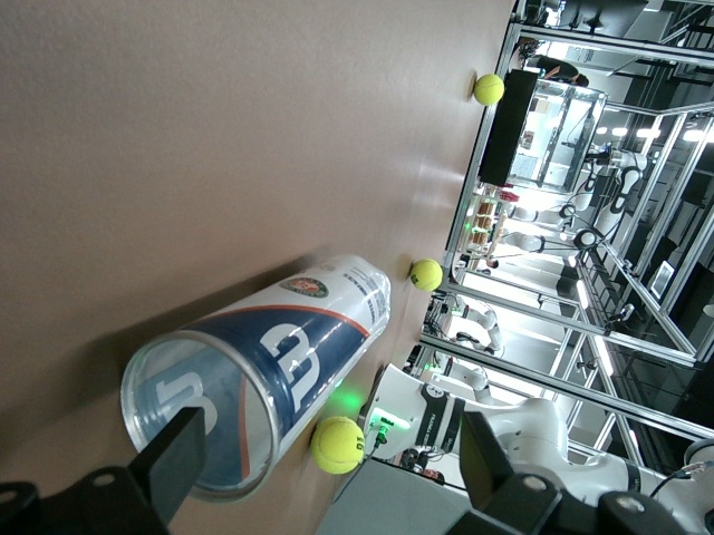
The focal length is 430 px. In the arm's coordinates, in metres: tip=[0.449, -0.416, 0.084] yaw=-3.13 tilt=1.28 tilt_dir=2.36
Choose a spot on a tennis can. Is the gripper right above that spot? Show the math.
Tennis can: pixel (262, 379)
Where the gripper would land: (148, 359)
Gap right in the image ≈ 0.010 m
Gap up in the image ≈ -0.001 m
Image right, in the arm's axes = (cos(yaw), sin(yaw)) = (cos(-3.13), sin(-3.13)) = (-1.000, -0.012)
Image up, in the arm's axes = (-sin(yaw), cos(yaw)) = (0.012, -1.000)
Move = gap right × image right + gap up × image up = 0.010 × (-1.000, -0.012) + (-0.001) × (0.012, -1.000) = (-0.010, 0.001) m
New position = tip + move = (0.449, -0.416) + (-0.010, 0.001) = (0.439, -0.415) m
Length of the move = √((-0.010)² + 0.001²) = 0.010 m
Lined up (within 0.02 m)? 0.010 < 0.02, so yes
